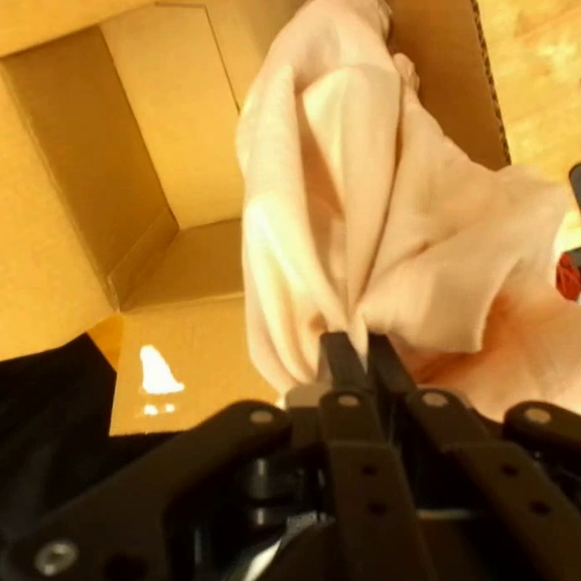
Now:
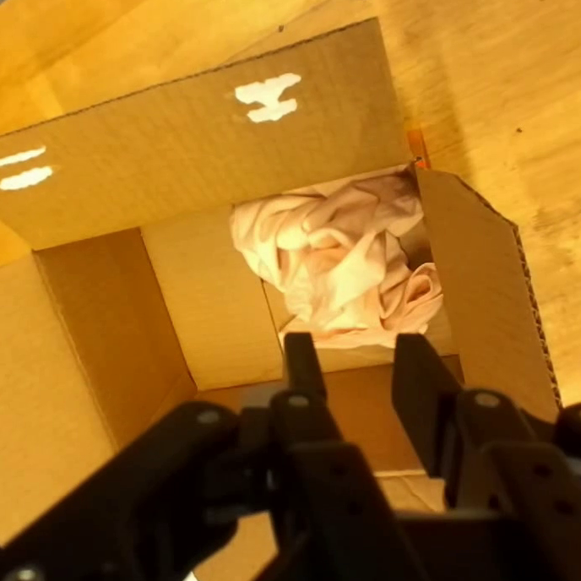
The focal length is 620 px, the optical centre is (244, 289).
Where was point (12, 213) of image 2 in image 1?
out of view
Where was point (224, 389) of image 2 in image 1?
[206, 227]
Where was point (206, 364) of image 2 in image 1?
[186, 199]
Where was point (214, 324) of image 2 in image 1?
[193, 159]
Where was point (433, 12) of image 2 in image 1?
out of view
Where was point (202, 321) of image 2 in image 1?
[180, 156]
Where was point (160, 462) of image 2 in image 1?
on the gripper
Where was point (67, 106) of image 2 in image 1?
out of view
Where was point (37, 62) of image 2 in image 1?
out of view
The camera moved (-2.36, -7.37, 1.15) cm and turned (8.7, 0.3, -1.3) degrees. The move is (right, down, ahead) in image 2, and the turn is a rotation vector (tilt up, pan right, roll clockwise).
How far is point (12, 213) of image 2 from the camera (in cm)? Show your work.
In image 1: out of view, so can't triangulate
Depth ≈ 40.9 cm
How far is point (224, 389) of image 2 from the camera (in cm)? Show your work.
In image 1: (206, 227)
Lens distortion: small
Corrected for the turn = (206, 227) rotated by (-8.7, -0.3, 1.3) degrees = (203, 320)
Disparity in y = 320 - 389 = -69 px
Pixels from centre = 320 - 289 = 31 px
Depth = (focal length · move down - pixels from centre · move ahead) / disparity = (620 · (-7.37) - 31 · 1.15) / (-69) = (-4569.4 - 35.65) / (-69) = -4605.05 / (-69) = 66.7 cm
